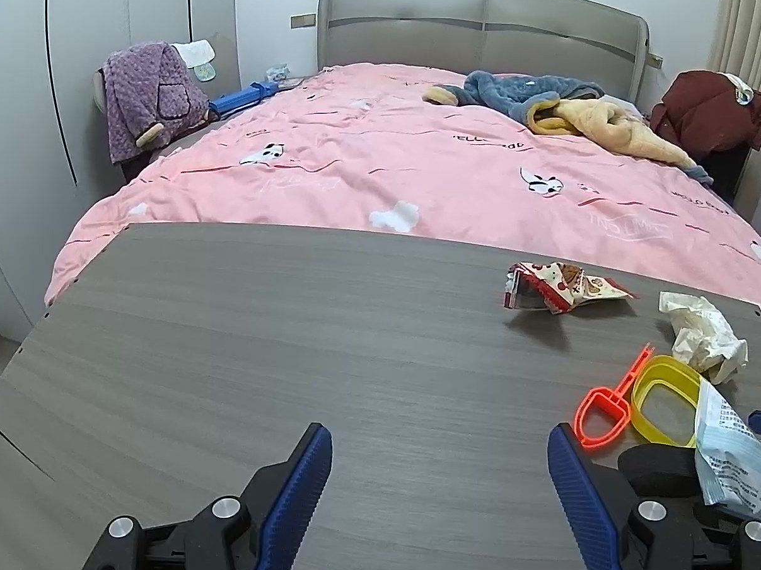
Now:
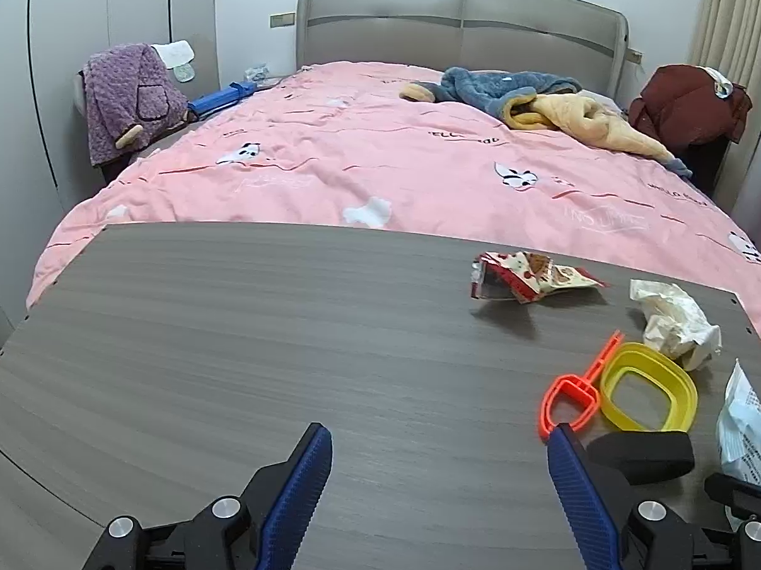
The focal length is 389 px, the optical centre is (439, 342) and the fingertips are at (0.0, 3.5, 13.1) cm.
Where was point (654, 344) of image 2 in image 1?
[682, 357]
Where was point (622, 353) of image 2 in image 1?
[652, 365]
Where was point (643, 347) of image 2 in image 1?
[672, 360]
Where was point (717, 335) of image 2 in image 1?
[743, 349]
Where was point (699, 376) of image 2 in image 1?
[725, 389]
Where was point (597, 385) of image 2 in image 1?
[628, 398]
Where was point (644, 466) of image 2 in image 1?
[671, 479]
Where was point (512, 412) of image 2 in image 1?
[540, 423]
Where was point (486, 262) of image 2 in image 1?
[520, 273]
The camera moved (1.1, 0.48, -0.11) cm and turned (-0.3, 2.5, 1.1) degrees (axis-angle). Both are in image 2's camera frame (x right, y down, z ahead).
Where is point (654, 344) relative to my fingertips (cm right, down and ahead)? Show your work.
Match in image 1: (682, 357)
Lens distortion: too large to triangulate
Estimated depth ≈ 25.3 cm
Right of the camera ≈ 15.7 cm
Down from the camera ≈ 0.2 cm
Offset = (right, down, depth) - fingertips = (15.7, 0.2, 25.3) - (0.0, 3.5, 13.1) = (15.7, -3.3, 12.2) cm
Between the fingers? no
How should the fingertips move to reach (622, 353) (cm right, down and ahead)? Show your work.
Match in image 1: (652, 365)
Lens distortion: too large to triangulate
Estimated depth ≈ 25.3 cm
Right of the camera ≈ 12.9 cm
Down from the camera ≈ 0.8 cm
Offset = (right, down, depth) - fingertips = (12.9, 0.8, 25.3) - (0.0, 3.5, 13.1) = (12.9, -2.7, 12.2) cm
Between the fingers? no
